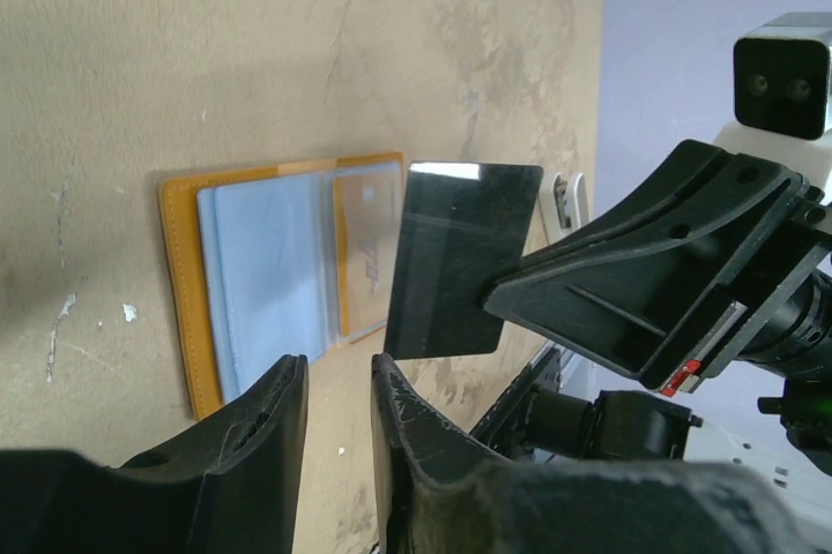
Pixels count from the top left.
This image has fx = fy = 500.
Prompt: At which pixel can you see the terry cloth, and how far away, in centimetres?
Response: No terry cloth in view, so I can't say.

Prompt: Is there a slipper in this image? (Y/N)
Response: N

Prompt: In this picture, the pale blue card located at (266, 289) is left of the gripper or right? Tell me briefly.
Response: Easy: left.

